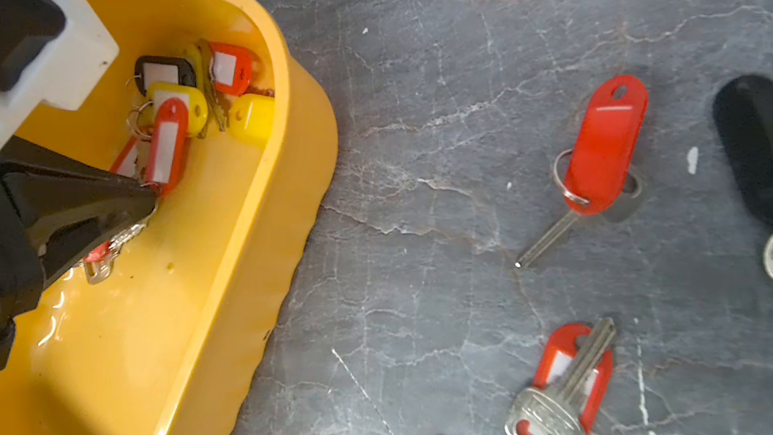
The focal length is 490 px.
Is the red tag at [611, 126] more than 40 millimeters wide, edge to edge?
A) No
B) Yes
A
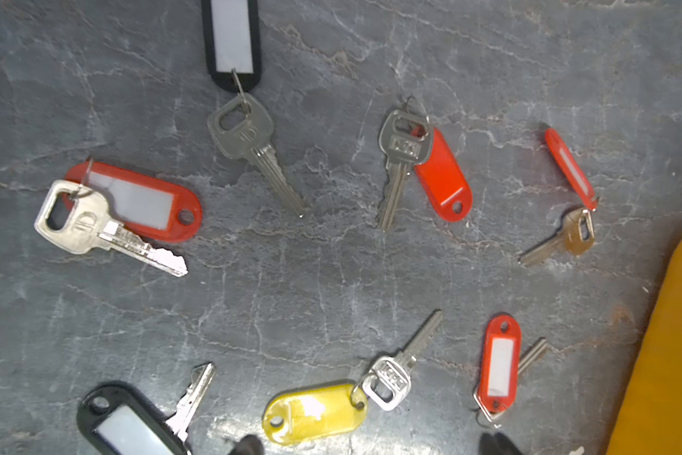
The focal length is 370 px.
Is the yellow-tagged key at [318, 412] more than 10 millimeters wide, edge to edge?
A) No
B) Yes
B
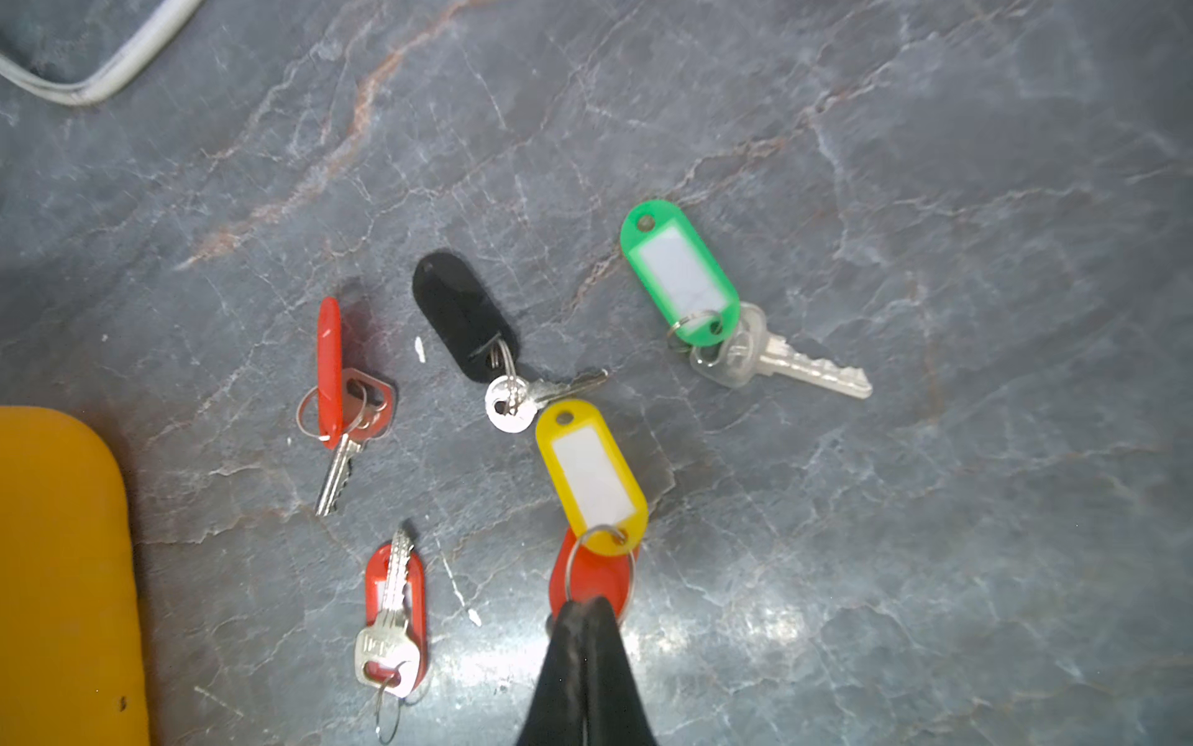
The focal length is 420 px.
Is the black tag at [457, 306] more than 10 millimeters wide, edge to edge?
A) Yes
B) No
A
